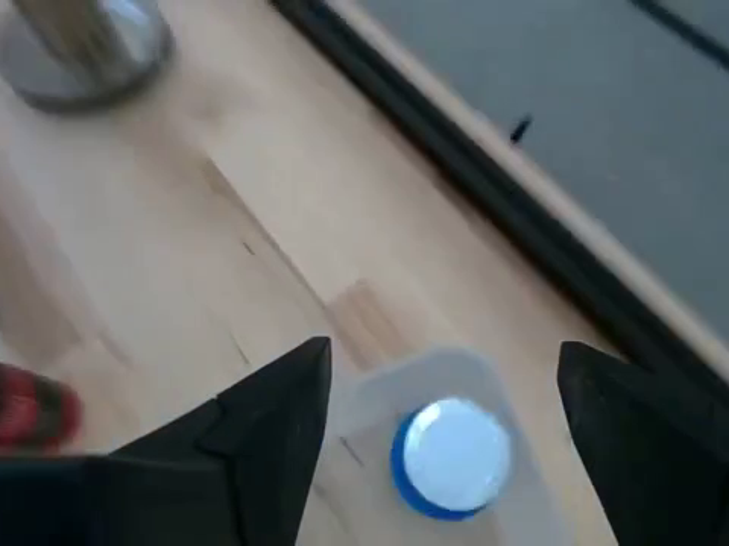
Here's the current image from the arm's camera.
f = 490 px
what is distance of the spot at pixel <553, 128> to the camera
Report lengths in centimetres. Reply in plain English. The depth at the spot at pixel <553, 128> is 110.7 centimeters.
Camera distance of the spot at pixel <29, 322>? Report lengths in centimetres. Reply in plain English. From where the picture was taken, the spot at pixel <29, 322> is about 25.1 centimeters away.
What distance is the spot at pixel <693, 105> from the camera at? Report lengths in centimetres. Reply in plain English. The spot at pixel <693, 105> sits 110.9 centimeters from the camera.
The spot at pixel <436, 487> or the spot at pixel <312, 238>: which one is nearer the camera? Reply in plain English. Between the spot at pixel <436, 487> and the spot at pixel <312, 238>, the one closer to the camera is the spot at pixel <436, 487>.
